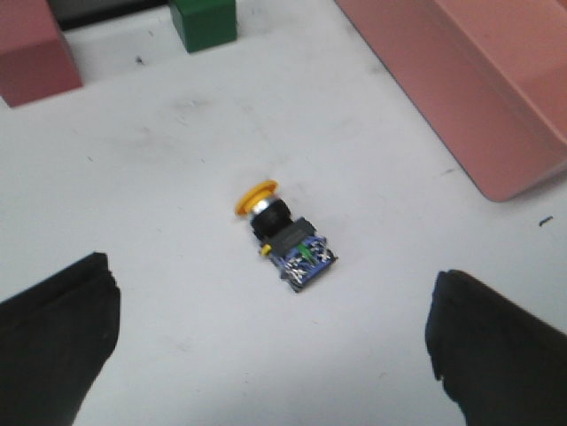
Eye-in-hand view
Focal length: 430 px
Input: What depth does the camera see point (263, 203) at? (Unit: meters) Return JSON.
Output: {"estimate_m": 0.303}
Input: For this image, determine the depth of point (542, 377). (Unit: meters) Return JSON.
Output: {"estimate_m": 0.068}
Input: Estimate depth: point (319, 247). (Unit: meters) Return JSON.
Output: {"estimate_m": 0.294}
